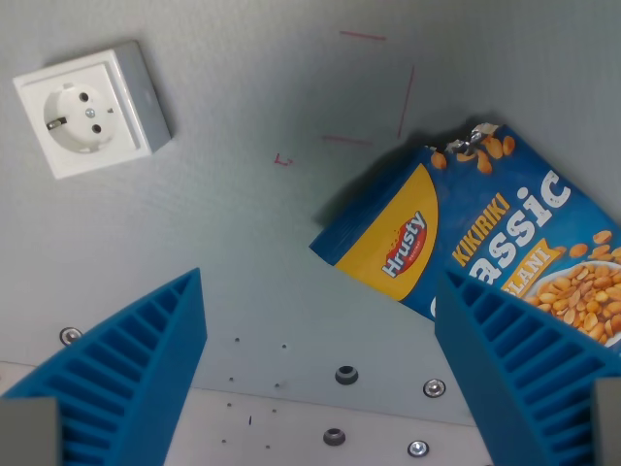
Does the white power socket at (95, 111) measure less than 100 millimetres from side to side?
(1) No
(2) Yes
2
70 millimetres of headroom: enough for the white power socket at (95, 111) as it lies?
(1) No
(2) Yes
2
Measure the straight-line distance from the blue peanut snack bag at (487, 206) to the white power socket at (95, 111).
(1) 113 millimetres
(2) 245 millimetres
2
